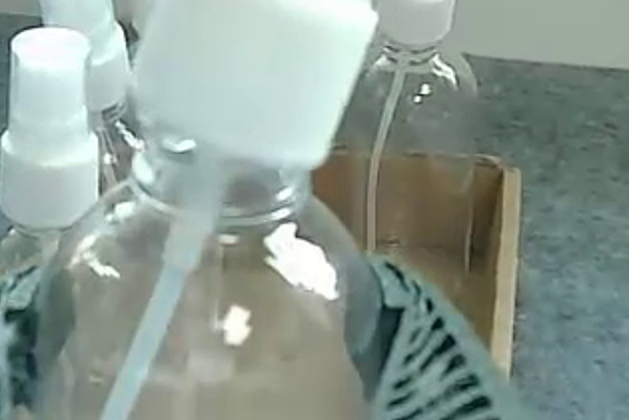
For a person standing where the camera is and facing the same way, which hand, right or left, is farther from the bottle near (208,305)?
(1) left
(2) right
2
After mirroring the image top-to-bottom, which would appear higher, the white spray top fitted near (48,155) or the bottle near (208,305)?
(1) the bottle
(2) the white spray top fitted
1
Which way should a virtual pan shift the view, right or left, so that the white spray top fitted drifts toward the centre?
(1) left
(2) right
1
Which way, rightward or leftward in the camera's view, must the white spray top fitted be slid to knock into the bottle near (208,305)?
(1) leftward
(2) rightward
2
If this scene were split into depth-ordered layers for compositing, would the layer for the white spray top fitted sit below the layer for the bottle near (208,305)?
(1) no
(2) yes
2
A time-of-flight sensor at the camera times light round trips. Which gives the longer round trip: the bottle near (208,305) or the white spray top fitted?
(1) the white spray top fitted
(2) the bottle
1
